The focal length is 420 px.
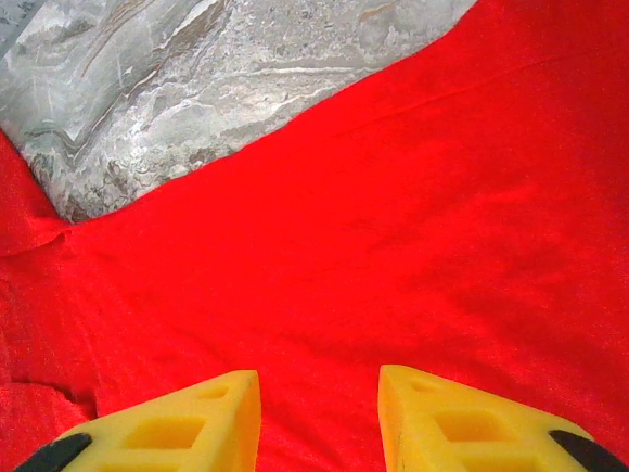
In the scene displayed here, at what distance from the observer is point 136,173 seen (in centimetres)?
28.1

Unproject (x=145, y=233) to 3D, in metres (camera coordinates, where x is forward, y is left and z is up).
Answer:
(0.271, 0.108, 0.001)

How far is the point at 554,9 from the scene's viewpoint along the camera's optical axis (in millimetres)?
135

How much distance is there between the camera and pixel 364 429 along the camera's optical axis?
0.187 meters

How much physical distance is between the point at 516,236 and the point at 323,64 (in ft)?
0.364

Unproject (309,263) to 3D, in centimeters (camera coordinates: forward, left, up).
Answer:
(20.0, 0.2, -1.3)

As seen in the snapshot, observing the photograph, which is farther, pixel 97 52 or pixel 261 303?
pixel 97 52

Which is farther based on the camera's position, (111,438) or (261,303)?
(261,303)

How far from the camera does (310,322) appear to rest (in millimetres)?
201

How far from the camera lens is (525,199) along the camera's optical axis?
0.144m

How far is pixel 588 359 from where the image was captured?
0.447 ft

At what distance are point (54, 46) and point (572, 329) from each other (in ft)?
1.325

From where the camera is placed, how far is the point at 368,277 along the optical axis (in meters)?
0.182

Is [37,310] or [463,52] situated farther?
[37,310]

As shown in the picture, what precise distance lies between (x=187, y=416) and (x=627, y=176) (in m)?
0.138

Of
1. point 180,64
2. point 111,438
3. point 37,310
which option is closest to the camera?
point 111,438

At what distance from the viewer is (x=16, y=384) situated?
15.31 inches

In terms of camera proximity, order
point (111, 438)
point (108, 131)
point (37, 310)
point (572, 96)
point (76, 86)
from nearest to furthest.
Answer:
point (111, 438)
point (572, 96)
point (108, 131)
point (76, 86)
point (37, 310)

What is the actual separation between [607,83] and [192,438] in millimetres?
149

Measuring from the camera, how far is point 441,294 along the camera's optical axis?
0.164 metres

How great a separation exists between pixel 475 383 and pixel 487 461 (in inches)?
4.25

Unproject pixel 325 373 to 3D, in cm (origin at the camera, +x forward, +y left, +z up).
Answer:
(19.7, -0.5, -6.4)

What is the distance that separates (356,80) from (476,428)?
0.148 meters
